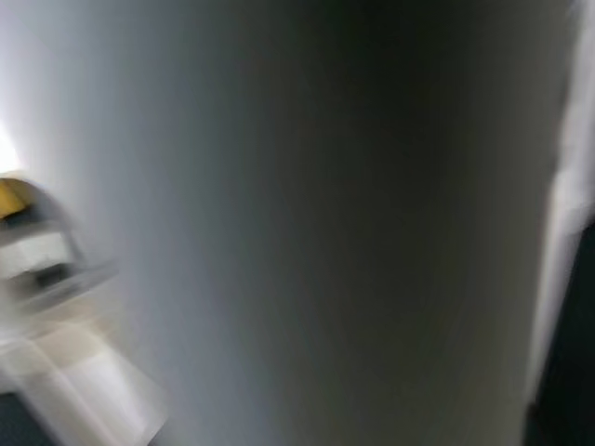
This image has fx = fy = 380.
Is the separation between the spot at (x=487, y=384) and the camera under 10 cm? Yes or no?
Yes.
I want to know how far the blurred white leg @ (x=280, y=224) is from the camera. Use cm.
Roughly 6 cm.
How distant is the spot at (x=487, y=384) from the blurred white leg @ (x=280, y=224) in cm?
Roughly 6 cm in a straight line.
